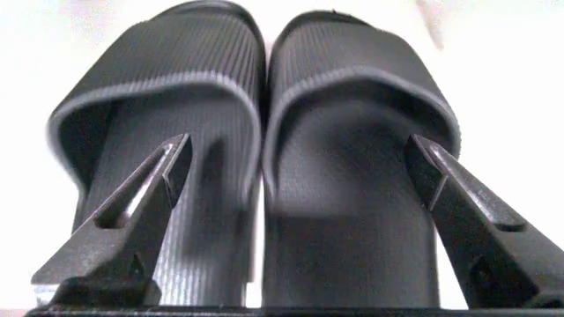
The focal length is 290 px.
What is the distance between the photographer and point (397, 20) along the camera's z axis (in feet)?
0.693

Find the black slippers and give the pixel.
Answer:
[353, 105]

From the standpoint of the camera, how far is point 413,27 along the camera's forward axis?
0.209 metres

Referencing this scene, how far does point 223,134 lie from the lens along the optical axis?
13.5cm

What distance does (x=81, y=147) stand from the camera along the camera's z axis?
0.133m
